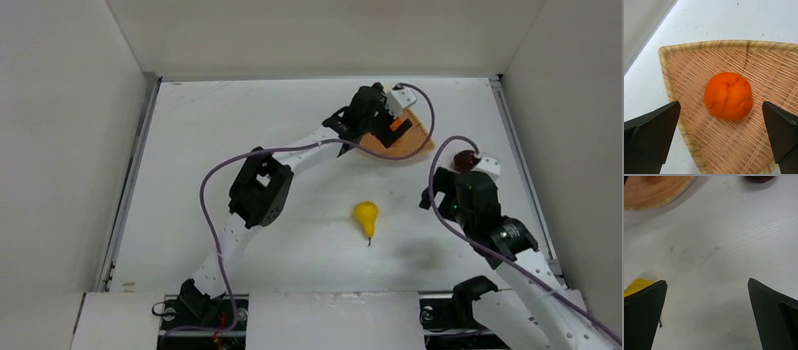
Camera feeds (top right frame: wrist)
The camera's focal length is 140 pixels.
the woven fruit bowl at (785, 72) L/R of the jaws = right
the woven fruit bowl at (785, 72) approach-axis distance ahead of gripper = 6.8cm
